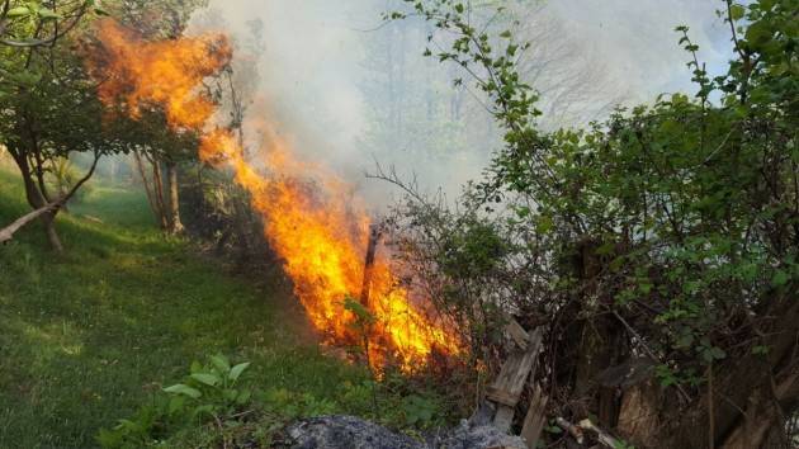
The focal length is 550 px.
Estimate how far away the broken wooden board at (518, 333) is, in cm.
542.6
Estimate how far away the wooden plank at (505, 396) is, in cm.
510.2
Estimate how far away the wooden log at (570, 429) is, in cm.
489.1
